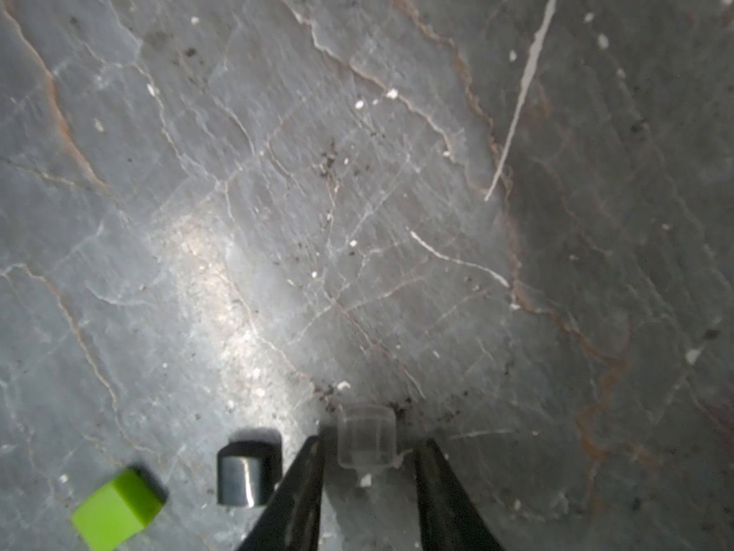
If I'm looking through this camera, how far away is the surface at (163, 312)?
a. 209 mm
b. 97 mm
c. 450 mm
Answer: b
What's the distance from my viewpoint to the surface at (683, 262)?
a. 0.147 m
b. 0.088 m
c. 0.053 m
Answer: b
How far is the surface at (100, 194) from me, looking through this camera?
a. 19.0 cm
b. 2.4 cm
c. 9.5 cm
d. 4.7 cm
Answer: c
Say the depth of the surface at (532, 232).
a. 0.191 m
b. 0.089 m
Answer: b
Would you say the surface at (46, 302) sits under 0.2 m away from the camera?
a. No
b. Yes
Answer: b
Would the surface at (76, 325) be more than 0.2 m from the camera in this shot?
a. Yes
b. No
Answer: b
